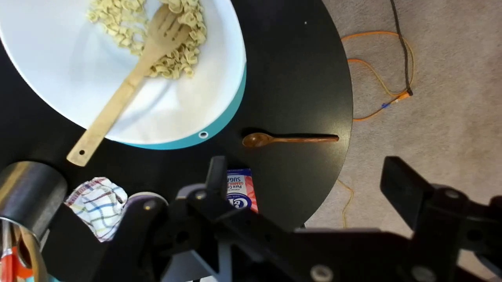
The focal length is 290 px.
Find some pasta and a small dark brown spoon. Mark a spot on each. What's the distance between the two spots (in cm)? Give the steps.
Pasta: pixel (119, 15), depth ≈ 46.3 cm
Small dark brown spoon: pixel (259, 139), depth ≈ 64.5 cm
Difference in the image plane ≈ 30.3 cm
Depth difference = 64.5 − 46.3 = 18.2 cm
Straight-line distance = √(difference in the image plane² + depth difference²) = √(30.3² + 18.2²) = 35.3 cm
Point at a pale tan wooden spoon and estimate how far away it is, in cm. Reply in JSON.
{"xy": [168, 32], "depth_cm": 46.8}
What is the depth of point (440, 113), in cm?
163.0
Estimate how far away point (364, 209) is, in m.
2.047
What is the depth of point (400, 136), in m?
1.697
